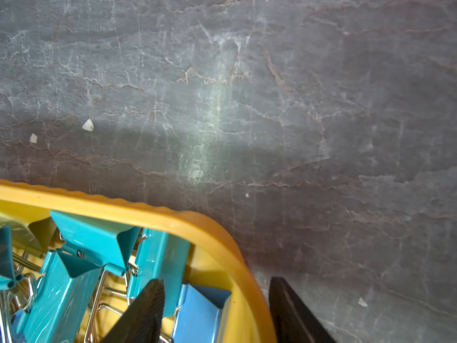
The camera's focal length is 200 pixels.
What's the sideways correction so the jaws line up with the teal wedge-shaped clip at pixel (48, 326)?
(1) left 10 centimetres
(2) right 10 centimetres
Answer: 1
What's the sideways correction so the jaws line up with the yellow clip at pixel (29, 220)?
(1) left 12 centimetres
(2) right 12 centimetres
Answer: 1
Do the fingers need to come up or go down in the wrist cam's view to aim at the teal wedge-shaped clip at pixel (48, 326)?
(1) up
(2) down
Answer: 2
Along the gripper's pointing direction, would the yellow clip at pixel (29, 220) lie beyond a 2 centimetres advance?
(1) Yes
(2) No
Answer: 1
